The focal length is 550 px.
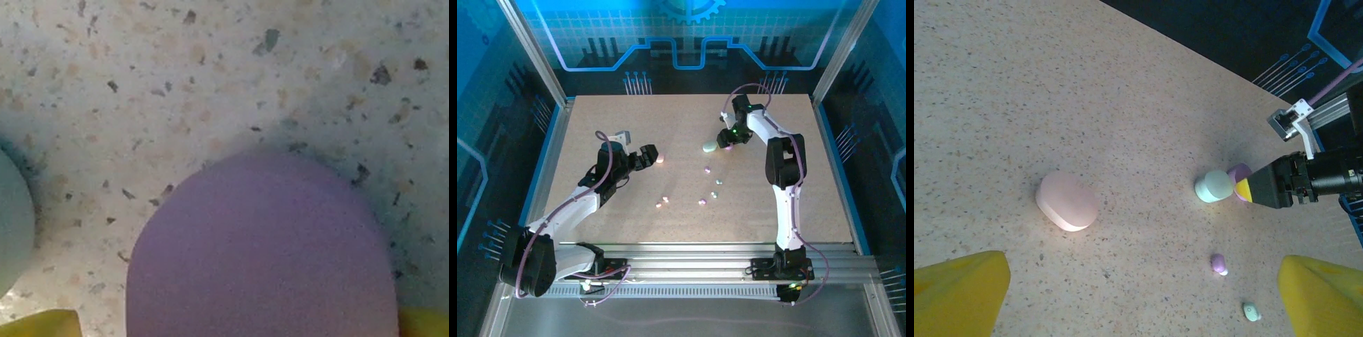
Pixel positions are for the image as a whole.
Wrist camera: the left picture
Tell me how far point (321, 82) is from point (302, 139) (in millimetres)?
11

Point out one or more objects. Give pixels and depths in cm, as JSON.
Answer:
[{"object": "purple case", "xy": [259, 309], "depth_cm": 7.7}]

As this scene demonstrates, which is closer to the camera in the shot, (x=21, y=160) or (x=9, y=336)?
(x=9, y=336)

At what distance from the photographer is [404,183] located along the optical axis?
0.312ft

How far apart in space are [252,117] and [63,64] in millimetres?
37

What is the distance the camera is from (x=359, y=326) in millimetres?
76

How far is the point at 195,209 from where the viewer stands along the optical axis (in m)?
0.082

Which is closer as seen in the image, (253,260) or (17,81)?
(253,260)

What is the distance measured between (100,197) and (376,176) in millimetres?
52

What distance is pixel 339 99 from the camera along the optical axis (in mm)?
94

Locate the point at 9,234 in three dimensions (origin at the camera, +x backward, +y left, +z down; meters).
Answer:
(-0.097, 0.038, 0.012)

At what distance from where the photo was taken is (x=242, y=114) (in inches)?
3.85

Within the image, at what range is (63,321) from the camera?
0.086 m

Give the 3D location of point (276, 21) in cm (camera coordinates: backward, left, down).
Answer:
(-9.3, -0.9, -2.5)

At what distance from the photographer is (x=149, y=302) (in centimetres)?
8.0

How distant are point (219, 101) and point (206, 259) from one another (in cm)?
3.1

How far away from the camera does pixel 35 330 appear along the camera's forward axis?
0.268 ft
